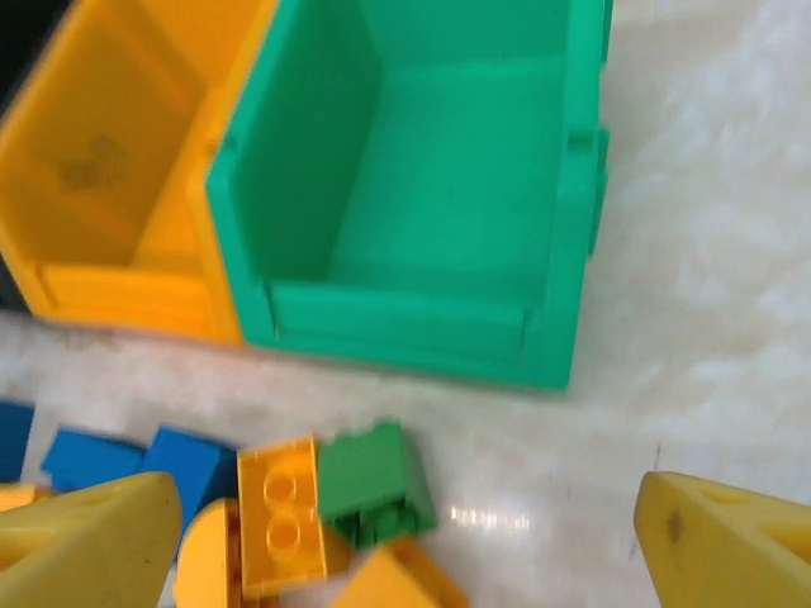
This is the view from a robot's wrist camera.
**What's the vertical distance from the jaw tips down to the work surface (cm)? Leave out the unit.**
9.5

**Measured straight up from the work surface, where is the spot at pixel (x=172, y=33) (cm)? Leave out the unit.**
4.4

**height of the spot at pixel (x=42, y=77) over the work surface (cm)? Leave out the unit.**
8.1

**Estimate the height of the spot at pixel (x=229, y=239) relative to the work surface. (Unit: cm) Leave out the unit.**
6.7

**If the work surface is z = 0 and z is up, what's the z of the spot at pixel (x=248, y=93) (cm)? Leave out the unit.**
8.1

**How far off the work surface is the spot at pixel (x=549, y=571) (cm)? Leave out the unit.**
0.0

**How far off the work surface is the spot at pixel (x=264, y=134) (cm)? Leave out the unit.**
7.3

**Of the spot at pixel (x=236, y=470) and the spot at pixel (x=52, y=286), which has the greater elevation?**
spot at pixel (x=52, y=286)

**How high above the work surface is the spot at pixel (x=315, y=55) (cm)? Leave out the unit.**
6.2

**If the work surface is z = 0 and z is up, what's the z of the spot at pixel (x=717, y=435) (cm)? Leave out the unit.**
0.0

